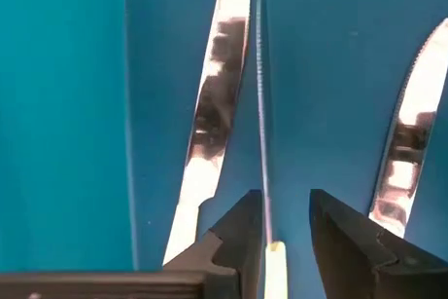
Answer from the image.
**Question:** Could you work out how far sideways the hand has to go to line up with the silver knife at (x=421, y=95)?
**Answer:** 5.4 centimeters to the right.

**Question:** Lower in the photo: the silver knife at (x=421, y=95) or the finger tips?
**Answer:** The finger tips.

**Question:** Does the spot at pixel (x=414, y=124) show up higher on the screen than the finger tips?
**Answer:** Yes.

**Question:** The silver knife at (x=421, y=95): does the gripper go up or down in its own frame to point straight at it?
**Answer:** Up.

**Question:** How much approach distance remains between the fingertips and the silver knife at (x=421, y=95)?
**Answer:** ~3.3 centimeters.

